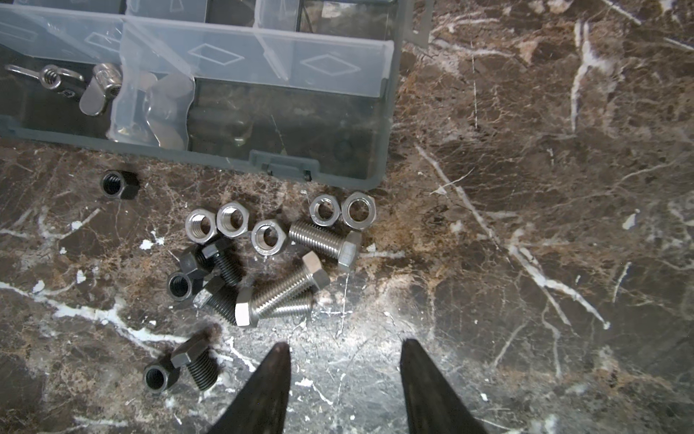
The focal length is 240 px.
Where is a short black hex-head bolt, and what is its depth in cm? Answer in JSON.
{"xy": [191, 354], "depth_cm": 16.9}
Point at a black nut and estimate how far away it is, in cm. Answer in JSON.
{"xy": [119, 183], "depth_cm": 19.0}
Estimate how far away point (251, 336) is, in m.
0.19
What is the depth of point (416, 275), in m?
0.18
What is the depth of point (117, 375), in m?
0.20
